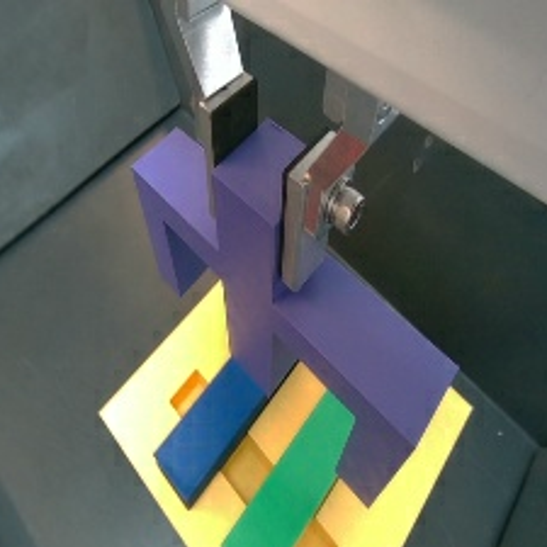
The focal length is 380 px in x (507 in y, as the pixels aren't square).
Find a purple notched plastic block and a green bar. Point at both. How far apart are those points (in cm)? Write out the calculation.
Purple notched plastic block: at (395, 380), depth ~ 13.5 cm
Green bar: at (268, 531), depth ~ 26.4 cm
Gap in the image plane ~ 10.3 cm
Depth gap = 26.4 - 13.5 = 12.9 cm
Distance = sqrt(gap in the image plane**2 + depth gap**2) = sqrt(10.3**2 + 12.9**2) = 16.5 cm
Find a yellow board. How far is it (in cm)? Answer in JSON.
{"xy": [368, 540], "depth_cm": 28.9}
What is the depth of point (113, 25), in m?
0.491
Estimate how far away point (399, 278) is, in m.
0.411
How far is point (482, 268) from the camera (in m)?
0.345
